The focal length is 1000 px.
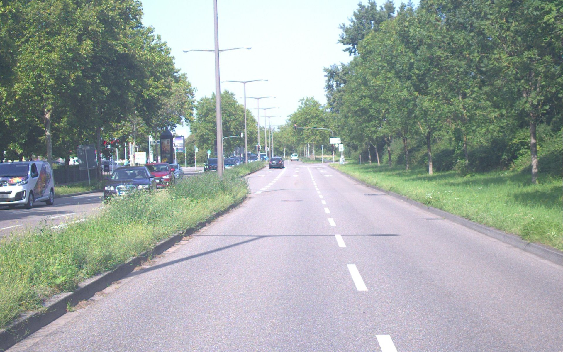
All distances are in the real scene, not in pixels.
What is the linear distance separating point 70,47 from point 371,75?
21.0 m

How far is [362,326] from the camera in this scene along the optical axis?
9467mm

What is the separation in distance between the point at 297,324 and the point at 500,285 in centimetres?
405

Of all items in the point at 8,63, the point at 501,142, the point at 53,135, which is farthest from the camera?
the point at 53,135

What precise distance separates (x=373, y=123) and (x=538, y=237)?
205ft

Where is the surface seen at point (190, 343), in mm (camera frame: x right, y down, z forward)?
(-747, 1429, 8434)

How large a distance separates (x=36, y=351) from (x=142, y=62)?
54.4m

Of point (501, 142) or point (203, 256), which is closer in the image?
point (203, 256)

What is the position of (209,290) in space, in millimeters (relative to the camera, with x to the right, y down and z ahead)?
(-829, 1387, 11859)

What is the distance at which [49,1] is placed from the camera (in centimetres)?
5767

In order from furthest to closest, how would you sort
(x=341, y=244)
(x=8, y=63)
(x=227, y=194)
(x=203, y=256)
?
1. (x=8, y=63)
2. (x=227, y=194)
3. (x=341, y=244)
4. (x=203, y=256)

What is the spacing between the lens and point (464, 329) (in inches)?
356

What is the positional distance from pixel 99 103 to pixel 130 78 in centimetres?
637

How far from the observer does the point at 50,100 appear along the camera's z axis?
6527 centimetres

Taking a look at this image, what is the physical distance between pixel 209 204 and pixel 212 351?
17.1 m

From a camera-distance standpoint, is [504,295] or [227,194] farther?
[227,194]

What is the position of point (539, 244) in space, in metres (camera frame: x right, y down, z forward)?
(4.29, 1.18, 16.58)

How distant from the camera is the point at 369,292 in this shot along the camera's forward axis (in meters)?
11.7

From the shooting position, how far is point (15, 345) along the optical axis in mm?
8089

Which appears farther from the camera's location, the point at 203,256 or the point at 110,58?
the point at 110,58

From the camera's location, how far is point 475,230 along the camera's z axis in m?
22.3

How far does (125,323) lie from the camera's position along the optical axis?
950 cm

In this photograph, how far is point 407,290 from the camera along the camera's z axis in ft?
38.8
